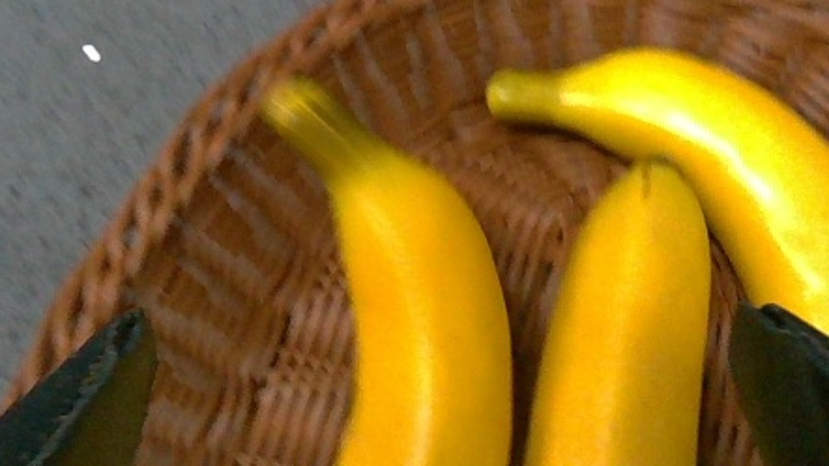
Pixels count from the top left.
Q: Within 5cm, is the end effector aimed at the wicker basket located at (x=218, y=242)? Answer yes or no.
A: no
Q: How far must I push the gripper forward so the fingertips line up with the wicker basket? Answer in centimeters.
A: approx. 9.8cm
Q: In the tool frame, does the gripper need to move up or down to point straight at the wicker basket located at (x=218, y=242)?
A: down
